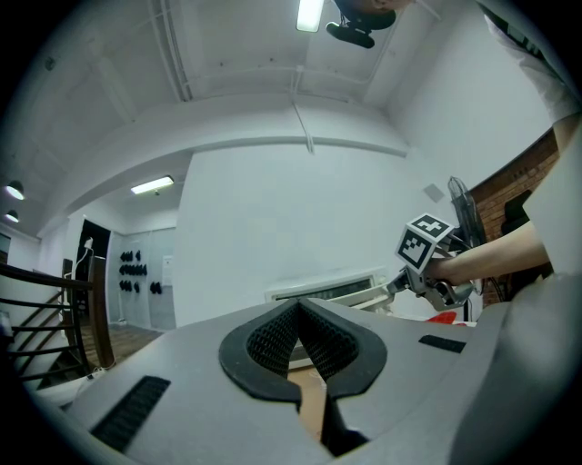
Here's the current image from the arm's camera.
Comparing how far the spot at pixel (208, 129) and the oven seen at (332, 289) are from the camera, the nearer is the oven seen at (332, 289).
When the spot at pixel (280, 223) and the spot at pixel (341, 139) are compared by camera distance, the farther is the spot at pixel (341, 139).
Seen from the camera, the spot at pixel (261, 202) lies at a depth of 34.2 inches.
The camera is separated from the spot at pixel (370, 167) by 42.6 inches.
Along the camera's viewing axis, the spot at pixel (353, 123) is 47.8 inches out.
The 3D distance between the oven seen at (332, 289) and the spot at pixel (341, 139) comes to 50.4 inches.
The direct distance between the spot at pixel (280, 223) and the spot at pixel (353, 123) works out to 55.6 inches.
